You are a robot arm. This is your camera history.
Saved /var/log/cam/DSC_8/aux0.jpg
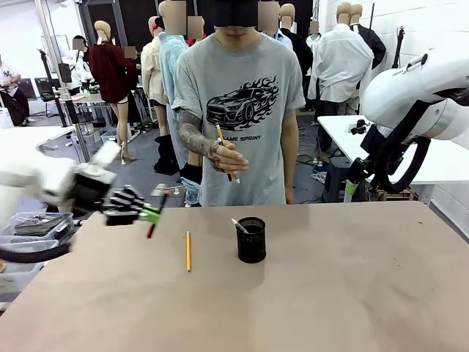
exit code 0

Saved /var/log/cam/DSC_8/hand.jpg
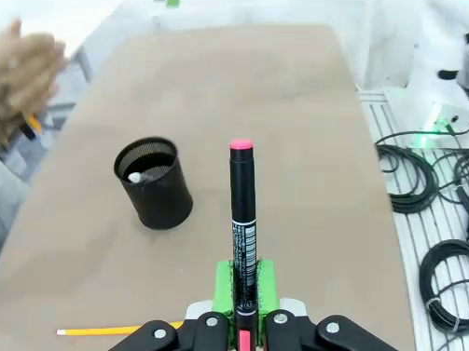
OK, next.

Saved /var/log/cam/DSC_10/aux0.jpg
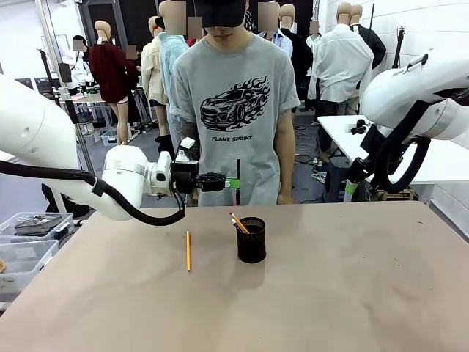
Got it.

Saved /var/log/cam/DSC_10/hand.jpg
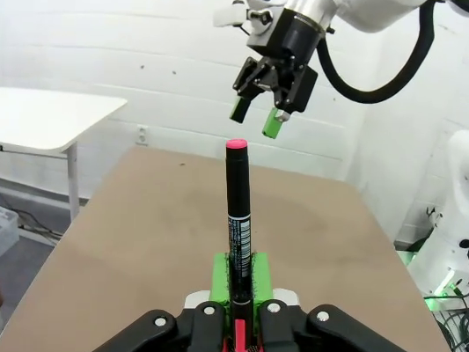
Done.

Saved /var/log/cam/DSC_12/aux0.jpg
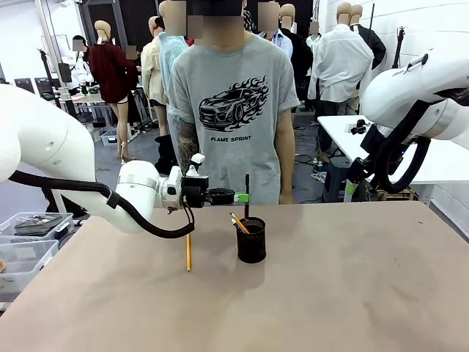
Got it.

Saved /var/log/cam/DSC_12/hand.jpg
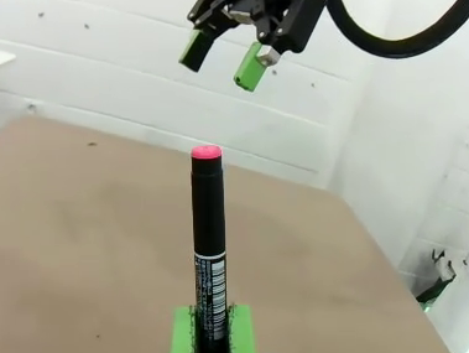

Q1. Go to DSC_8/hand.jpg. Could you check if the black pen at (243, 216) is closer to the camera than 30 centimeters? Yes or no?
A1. Yes.

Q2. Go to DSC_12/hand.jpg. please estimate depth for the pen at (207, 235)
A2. About 12.3 centimeters.

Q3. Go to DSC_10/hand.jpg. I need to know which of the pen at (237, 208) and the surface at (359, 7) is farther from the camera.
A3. The surface at (359, 7).

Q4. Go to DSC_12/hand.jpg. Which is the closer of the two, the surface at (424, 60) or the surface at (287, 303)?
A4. The surface at (287, 303).

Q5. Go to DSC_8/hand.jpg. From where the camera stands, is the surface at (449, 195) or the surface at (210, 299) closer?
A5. The surface at (210, 299).

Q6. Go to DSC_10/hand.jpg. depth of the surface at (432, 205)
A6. About 186.4 centimeters.

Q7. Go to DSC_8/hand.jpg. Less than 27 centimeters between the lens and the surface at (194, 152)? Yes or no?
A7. No.

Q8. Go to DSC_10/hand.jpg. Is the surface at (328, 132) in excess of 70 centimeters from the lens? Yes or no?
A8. Yes.

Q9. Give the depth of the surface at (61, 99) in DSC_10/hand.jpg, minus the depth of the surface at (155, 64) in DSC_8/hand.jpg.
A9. 32.3 centimeters.

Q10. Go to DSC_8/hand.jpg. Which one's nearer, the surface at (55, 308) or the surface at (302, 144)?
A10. The surface at (55, 308).

